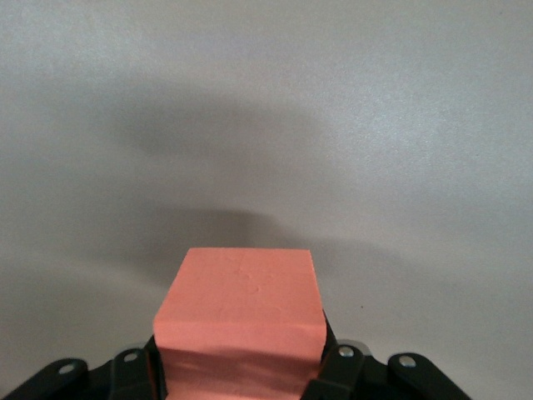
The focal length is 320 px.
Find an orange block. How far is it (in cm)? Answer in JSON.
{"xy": [239, 322], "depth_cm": 11.3}
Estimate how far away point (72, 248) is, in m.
0.252
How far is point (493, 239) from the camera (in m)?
0.227
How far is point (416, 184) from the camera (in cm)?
22.1
